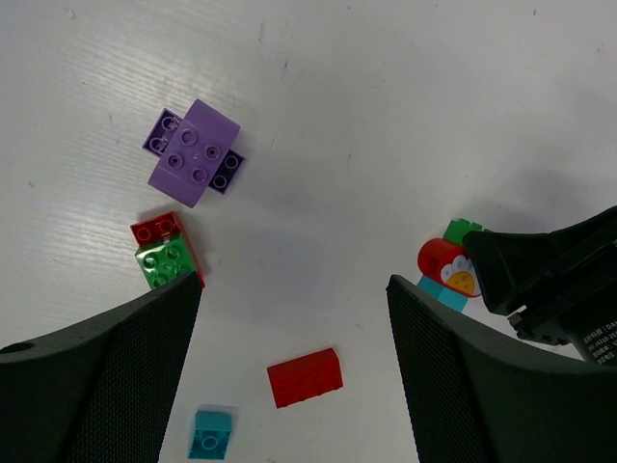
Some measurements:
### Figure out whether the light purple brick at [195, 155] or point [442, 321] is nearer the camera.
point [442, 321]

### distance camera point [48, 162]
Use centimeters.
~25.9 centimeters

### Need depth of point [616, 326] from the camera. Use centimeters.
~21.1 centimeters

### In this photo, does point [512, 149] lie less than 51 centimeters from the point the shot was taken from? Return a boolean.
true

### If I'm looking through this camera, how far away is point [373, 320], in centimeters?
~35.7 centimeters

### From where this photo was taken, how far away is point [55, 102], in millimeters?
~252 millimeters

